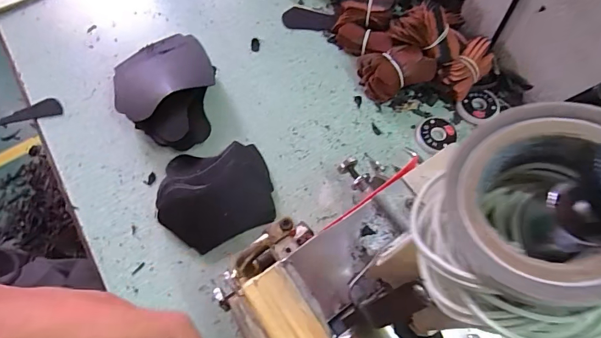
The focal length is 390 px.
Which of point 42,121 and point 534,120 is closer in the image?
point 534,120

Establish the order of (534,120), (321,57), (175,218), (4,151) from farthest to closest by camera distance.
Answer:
(4,151) → (321,57) → (175,218) → (534,120)

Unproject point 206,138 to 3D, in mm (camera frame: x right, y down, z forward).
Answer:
(-113, -37, 470)

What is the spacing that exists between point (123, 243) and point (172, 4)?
1.140ft

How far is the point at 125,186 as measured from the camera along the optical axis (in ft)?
1.50

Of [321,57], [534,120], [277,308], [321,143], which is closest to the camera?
[534,120]

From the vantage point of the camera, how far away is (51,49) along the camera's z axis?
53.3cm

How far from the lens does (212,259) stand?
0.42 metres

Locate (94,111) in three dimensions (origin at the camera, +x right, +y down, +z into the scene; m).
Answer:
(-0.261, -0.073, 0.497)

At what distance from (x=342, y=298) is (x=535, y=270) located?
20.0 cm

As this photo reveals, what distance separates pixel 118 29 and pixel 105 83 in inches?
3.65

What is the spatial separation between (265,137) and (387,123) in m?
0.15

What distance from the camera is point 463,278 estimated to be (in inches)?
4.48

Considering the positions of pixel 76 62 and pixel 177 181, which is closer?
pixel 177 181

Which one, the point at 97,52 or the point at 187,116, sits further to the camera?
the point at 97,52

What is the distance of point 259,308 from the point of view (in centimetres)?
28.2

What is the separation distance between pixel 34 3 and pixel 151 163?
304 millimetres

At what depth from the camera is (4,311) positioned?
19.5cm

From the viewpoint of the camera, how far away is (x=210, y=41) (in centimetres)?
54.0

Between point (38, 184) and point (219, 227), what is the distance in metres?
1.07

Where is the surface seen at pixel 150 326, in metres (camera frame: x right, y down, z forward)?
(-0.077, 0.081, 0.201)

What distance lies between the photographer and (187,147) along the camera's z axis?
467 mm

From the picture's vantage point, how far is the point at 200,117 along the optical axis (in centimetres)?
46.3
